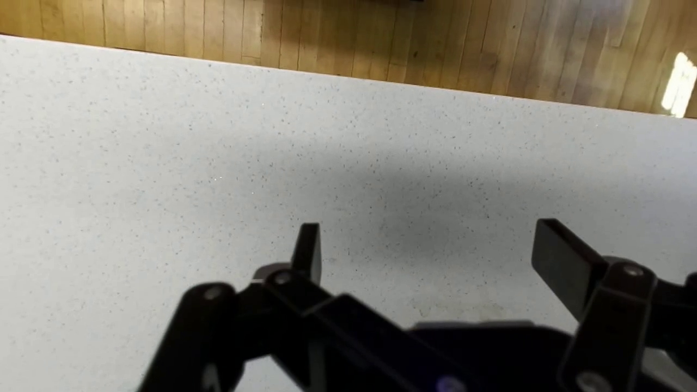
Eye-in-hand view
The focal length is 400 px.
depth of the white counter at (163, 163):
468 mm
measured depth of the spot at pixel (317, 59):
1248 mm
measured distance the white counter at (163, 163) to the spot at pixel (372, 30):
942 mm
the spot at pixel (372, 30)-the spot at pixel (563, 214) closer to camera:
the spot at pixel (563, 214)
